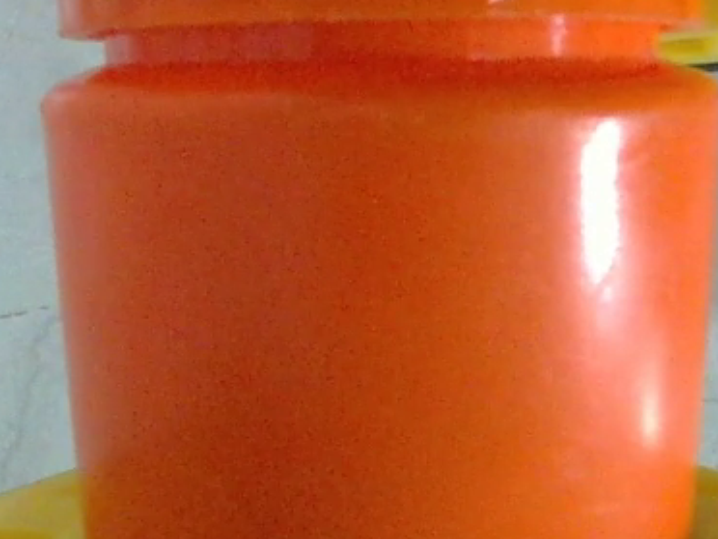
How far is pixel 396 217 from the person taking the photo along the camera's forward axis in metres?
0.049

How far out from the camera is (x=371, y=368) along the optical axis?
5.1 cm

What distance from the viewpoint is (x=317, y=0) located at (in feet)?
0.162

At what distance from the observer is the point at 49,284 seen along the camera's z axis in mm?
283

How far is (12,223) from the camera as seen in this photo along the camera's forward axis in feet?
0.962

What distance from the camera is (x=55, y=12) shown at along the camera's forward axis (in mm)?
328

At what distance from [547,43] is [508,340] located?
2.1cm

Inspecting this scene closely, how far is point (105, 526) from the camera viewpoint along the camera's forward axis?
6.3 cm

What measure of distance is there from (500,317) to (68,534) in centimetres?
4.5

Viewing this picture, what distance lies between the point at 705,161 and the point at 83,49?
312 mm

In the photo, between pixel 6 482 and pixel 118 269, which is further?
pixel 6 482

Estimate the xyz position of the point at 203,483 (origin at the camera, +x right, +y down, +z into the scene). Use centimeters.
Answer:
(-1.1, 1.5, 5.6)

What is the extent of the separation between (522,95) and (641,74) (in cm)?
1.2

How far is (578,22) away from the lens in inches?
2.07

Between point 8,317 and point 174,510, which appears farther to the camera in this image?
point 8,317

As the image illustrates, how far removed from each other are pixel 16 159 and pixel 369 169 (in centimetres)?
29.2

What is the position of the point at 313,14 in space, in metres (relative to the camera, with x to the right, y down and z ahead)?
(-0.003, -0.017, 0.050)

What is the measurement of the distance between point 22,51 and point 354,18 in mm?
317

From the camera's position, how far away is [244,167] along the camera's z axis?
0.162 ft

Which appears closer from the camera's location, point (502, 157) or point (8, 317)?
point (502, 157)

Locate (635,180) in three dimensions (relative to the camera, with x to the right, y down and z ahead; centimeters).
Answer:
(1.9, -0.6, 5.1)
